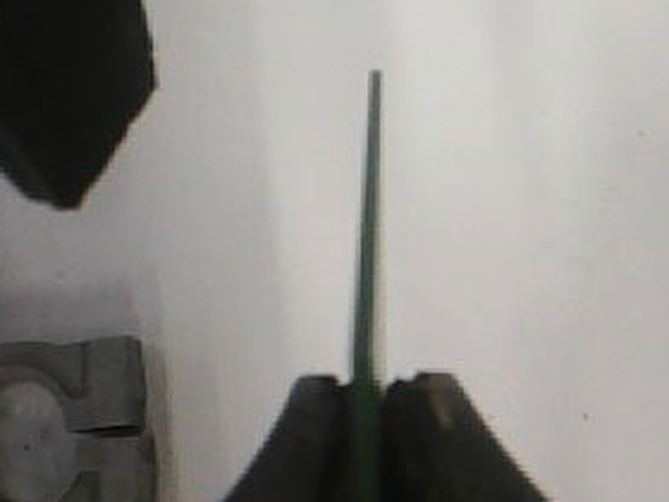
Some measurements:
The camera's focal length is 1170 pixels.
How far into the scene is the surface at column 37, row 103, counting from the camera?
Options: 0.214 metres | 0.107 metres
0.107 metres
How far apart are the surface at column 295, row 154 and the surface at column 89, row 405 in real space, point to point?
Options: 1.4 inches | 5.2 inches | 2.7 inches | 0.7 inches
2.7 inches
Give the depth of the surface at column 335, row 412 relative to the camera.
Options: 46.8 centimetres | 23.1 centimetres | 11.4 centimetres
11.4 centimetres
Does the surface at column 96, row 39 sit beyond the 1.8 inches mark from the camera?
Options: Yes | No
Yes
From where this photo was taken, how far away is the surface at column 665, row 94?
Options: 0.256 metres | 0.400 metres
0.256 metres
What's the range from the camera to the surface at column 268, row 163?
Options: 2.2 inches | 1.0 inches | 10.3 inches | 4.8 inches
10.3 inches
